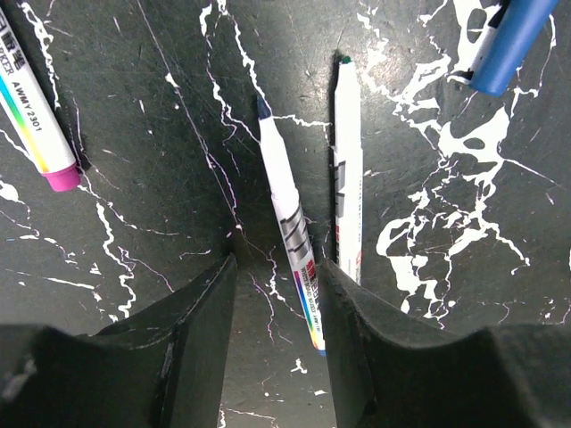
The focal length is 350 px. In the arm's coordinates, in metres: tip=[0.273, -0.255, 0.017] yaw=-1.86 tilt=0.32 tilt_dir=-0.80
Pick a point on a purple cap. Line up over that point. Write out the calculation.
Purple cap: at (64, 180)
Where the gripper would land: (274, 257)
Error right in the picture ~ -0.067 m
Error up in the picture ~ 0.047 m
Picture right, in the arm's axes = (cos(yaw), sin(yaw)) = (cos(-1.86), sin(-1.86)) = (-0.285, -0.958)
Picture up, in the arm's axes = (-sin(yaw), cos(yaw)) = (0.958, -0.285)
Move = error right * picture right + error up * picture up = -0.067 * (-0.285, -0.958) + 0.047 * (0.958, -0.285) = (0.064, 0.051) m
New position = tip + move = (0.273, -0.255) + (0.064, 0.051) = (0.337, -0.204) m
Distance to move = sqrt(0.064**2 + 0.051**2) = 0.082 m
Already lined up (within 0.02 m)? 0.082 >= 0.02, so no
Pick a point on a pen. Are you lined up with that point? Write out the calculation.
Pen: at (290, 218)
Where the gripper would land: (274, 257)
Error right in the picture ~ 0.005 m
Error up in the picture ~ 0.026 m
Picture right, in the arm's axes = (cos(yaw), sin(yaw)) = (cos(-1.86), sin(-1.86)) = (-0.285, -0.958)
Picture up, in the arm's axes = (-sin(yaw), cos(yaw)) = (0.958, -0.285)
Move = error right * picture right + error up * picture up = 0.005 * (-0.285, -0.958) + 0.026 * (0.958, -0.285) = (0.023, -0.012) m
New position = tip + move = (0.273, -0.255) + (0.023, -0.012) = (0.296, -0.267) m
Distance to move = sqrt(0.023**2 + (-0.012)**2) = 0.026 m
Lined up (within 0.02 m)? 0.026 >= 0.02, so no
